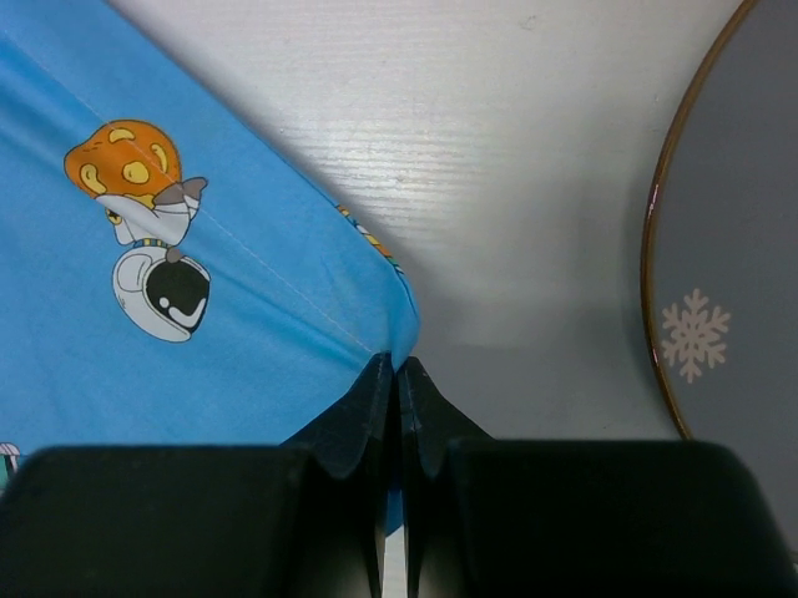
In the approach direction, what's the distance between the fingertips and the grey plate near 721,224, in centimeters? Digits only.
2.2
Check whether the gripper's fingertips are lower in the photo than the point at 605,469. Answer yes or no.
no
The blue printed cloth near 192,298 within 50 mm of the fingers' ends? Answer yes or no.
no
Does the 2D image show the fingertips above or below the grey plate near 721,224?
below
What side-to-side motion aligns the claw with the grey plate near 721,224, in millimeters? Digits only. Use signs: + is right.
90
